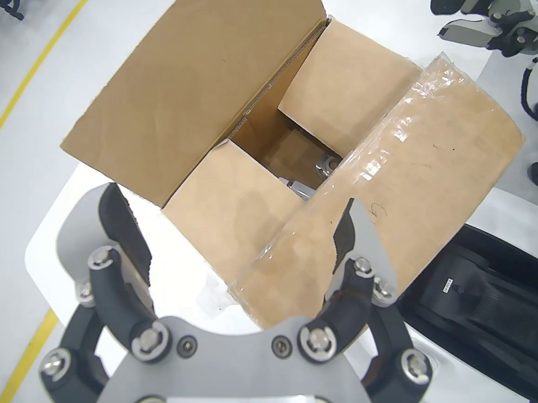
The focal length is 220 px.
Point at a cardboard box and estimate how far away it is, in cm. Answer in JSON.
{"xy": [189, 80], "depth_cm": 22.8}
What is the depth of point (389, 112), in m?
0.21
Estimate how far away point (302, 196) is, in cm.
31.9
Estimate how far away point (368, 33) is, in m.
0.40
